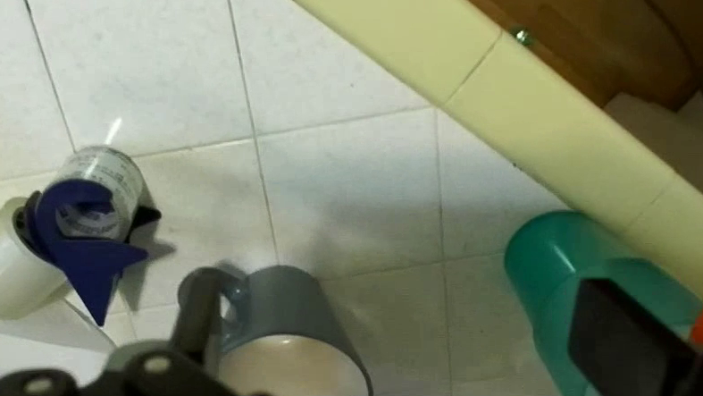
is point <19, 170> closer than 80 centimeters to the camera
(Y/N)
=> Y.
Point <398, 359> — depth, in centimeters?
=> It's about 47.8 centimeters away.
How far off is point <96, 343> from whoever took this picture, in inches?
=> About 16.9 inches.
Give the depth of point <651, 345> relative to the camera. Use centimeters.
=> The depth is 13.5 centimeters.
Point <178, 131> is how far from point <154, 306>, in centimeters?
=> Best guess: 12.7 centimeters.
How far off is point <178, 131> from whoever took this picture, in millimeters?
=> 387 millimeters or so.
